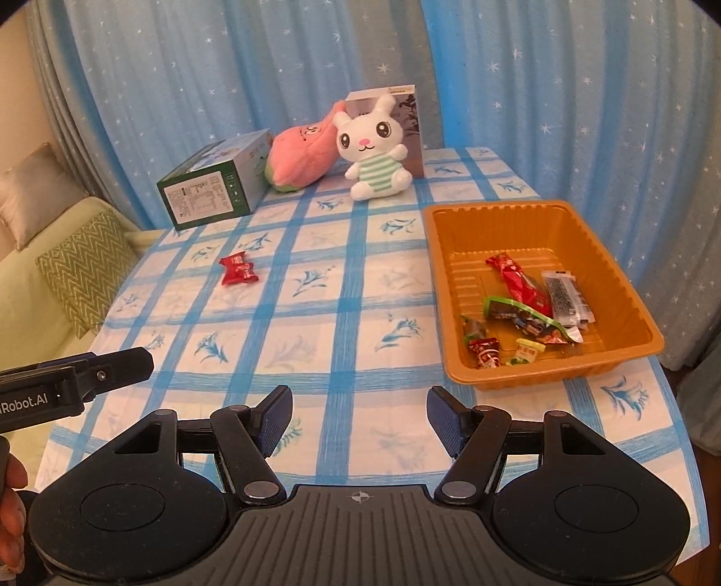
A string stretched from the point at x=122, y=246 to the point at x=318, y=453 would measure 1340 mm.
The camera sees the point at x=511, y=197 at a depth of 543 mm.
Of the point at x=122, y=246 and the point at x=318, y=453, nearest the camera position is the point at x=318, y=453.
